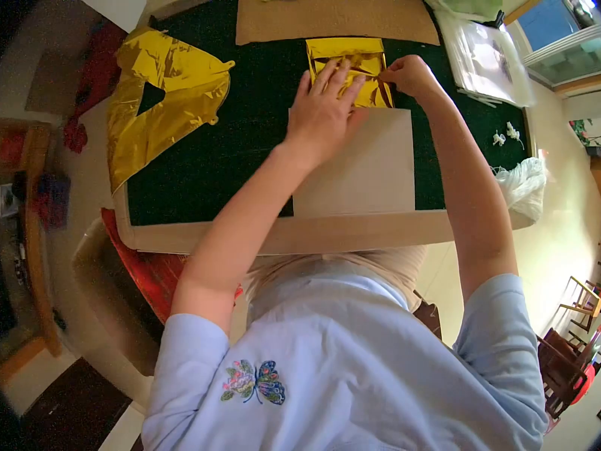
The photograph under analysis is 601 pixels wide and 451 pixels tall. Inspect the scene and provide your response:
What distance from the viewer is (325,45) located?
0.282 m

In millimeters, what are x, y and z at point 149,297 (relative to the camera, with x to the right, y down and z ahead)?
(-308, 144, 377)

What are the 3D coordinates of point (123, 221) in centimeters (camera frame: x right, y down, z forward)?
(-33.7, -0.7, 34.4)

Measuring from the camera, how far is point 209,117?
320 mm

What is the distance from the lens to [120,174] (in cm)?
33.1

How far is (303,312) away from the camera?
0.956ft

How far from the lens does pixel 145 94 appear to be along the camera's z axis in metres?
0.308

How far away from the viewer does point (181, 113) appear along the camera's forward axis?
0.317m

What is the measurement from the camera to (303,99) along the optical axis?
0.865ft

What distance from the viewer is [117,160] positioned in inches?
12.86

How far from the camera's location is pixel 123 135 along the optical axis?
12.55 inches
